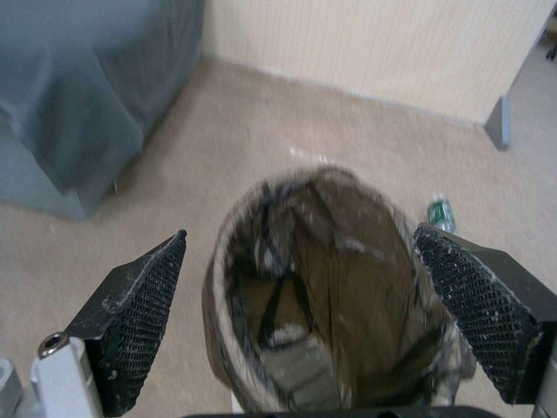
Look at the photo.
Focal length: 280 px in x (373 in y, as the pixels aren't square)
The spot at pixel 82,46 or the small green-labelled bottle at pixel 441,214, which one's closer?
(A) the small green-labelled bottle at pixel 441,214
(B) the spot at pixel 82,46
(B)
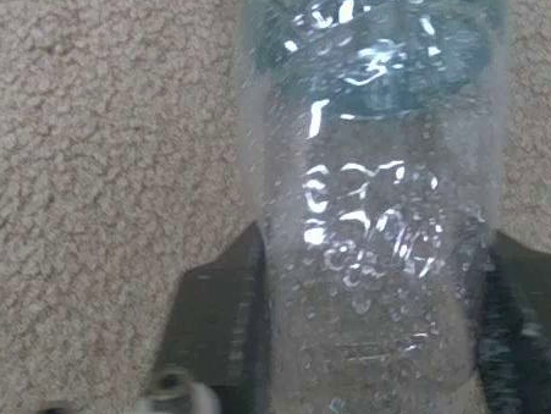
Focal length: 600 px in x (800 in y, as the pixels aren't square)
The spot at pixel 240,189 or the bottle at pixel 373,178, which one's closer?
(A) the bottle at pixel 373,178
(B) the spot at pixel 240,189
(A)
